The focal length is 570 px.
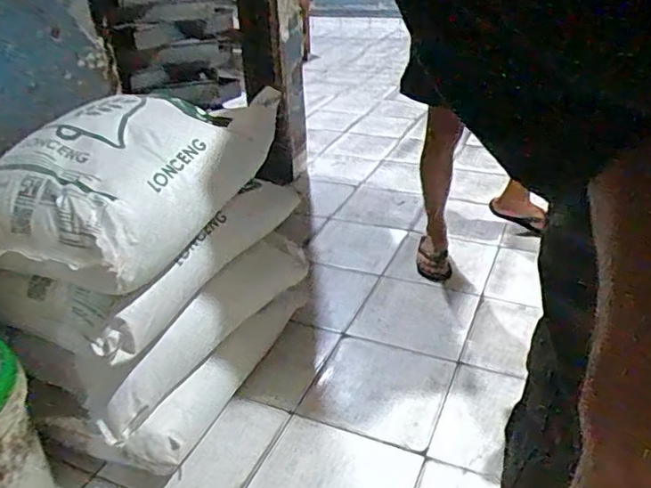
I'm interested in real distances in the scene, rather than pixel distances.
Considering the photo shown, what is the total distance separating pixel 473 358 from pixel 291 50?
1.320 metres

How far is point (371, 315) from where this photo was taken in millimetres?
1601

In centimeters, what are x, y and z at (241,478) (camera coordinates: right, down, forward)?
(-16.6, 46.4, 112.7)

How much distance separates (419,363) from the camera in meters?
1.425

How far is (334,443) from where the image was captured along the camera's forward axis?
119.8cm

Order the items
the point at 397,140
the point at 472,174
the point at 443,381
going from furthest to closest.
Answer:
the point at 397,140 > the point at 472,174 > the point at 443,381

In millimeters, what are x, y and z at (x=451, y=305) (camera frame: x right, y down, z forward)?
(360, 174, 1635)

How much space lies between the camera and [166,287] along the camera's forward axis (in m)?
1.030

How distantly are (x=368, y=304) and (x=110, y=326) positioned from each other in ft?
2.835

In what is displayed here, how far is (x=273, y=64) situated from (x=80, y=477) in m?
1.507

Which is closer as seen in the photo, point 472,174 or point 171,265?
point 171,265

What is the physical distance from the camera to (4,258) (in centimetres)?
88.1

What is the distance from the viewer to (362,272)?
70.55 inches

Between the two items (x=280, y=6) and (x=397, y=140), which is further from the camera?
(x=397, y=140)

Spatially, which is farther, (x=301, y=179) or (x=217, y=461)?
(x=301, y=179)

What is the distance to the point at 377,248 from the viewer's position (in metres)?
1.912

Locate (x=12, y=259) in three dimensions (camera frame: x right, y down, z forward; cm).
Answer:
(-49.3, 2.5, 89.0)

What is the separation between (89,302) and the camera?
999 millimetres

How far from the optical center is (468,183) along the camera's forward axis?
215.9 cm

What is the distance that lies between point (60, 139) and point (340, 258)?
1.013 meters

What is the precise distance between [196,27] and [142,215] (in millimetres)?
1065

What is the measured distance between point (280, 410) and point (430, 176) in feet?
2.679

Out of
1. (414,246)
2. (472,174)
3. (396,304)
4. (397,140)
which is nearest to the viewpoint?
(396,304)
